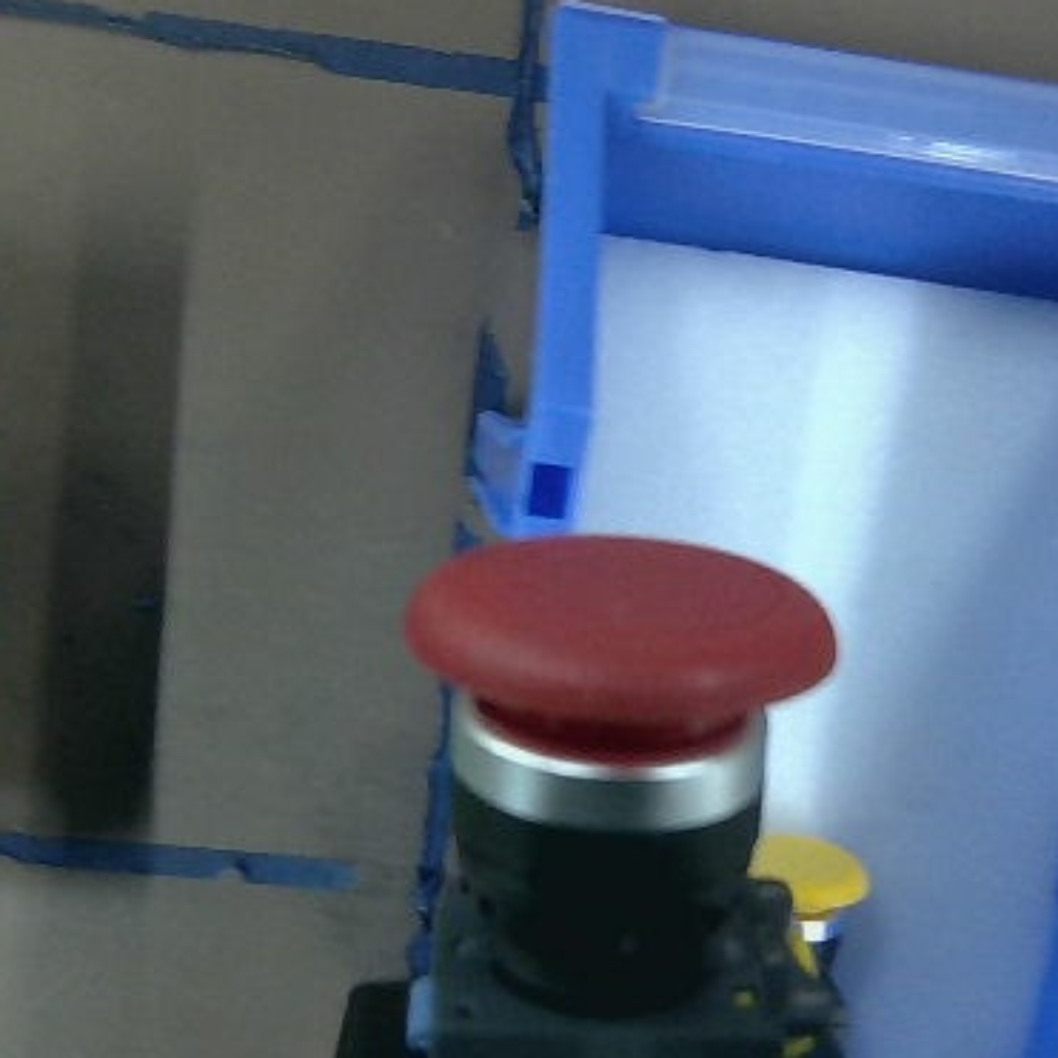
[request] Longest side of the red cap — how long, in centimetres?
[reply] 4.2
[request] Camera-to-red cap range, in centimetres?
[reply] 12.3
